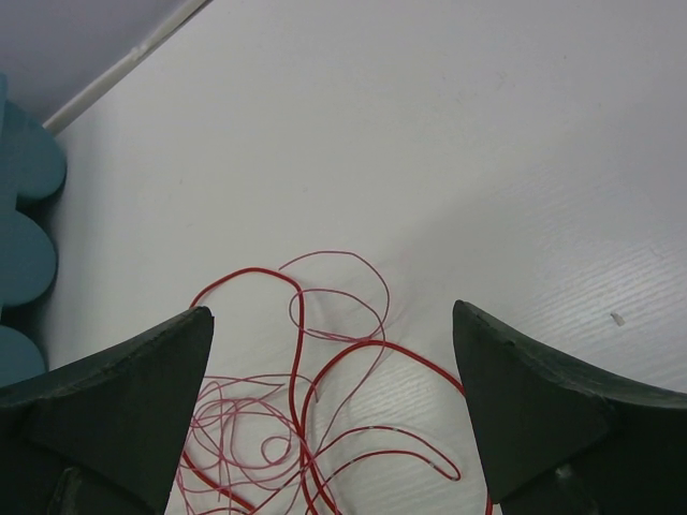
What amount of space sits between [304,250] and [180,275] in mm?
127

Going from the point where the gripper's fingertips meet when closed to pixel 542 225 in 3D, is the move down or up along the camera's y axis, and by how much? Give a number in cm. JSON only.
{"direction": "up", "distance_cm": 4.0}

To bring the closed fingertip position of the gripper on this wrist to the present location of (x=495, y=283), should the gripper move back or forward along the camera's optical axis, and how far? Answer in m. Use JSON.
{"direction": "forward", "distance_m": 0.102}

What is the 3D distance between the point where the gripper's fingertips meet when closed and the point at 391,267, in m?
0.14

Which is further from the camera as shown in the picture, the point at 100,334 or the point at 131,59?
the point at 131,59

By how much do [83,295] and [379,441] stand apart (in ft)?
1.12

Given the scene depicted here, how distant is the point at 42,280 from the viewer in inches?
17.19

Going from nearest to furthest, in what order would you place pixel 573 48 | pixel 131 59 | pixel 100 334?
pixel 573 48
pixel 100 334
pixel 131 59

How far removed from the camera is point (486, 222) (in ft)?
0.86

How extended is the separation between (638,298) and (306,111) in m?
0.27

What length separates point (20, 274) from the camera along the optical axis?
412 mm

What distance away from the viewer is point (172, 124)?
43.2 cm

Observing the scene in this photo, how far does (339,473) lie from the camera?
10.34 inches

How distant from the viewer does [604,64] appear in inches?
10.07

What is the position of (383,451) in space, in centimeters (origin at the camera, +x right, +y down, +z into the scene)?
(2.3, 11.5, 25.5)

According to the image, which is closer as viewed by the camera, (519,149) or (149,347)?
(149,347)

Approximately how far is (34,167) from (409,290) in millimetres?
438

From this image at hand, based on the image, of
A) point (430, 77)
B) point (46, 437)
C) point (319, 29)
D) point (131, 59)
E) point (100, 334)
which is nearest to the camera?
point (46, 437)

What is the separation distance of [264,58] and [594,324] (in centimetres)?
35.1

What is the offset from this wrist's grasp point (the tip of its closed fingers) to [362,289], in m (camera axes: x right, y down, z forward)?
(0.017, 0.000, 0.140)

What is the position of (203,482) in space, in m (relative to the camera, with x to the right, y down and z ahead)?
(-0.103, 0.161, 0.305)

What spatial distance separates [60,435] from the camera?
0.07 meters

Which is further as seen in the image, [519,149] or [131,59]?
[131,59]

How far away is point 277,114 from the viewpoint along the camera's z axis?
36.8 cm

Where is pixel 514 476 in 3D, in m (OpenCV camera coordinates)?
(0.039, 0.049, 0.096)

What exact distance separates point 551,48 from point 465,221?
5.02 inches

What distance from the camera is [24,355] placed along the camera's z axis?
396mm
